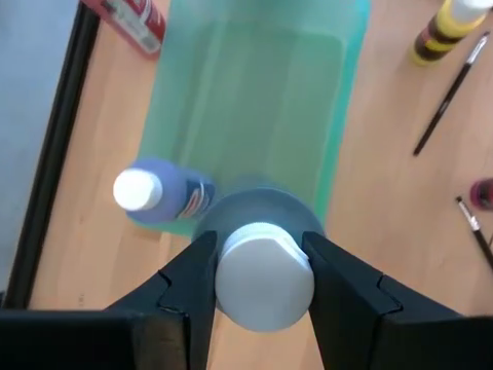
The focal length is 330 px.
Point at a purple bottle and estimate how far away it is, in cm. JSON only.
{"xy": [163, 193], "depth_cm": 23.6}
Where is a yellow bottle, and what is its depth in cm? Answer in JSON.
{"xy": [460, 15], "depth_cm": 26.1}
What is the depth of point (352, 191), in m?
0.352
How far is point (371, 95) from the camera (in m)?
0.353
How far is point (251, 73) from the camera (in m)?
0.375
